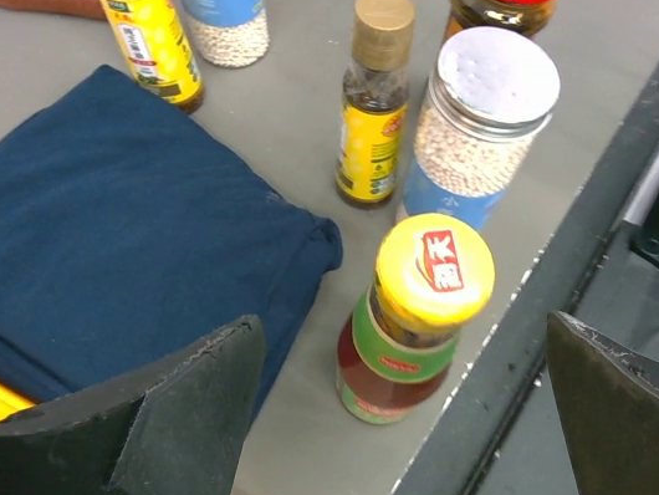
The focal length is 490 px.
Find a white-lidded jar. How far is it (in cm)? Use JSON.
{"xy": [490, 100], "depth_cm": 21.0}
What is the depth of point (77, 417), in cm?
7.4
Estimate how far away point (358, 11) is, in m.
0.219
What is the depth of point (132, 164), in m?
0.306
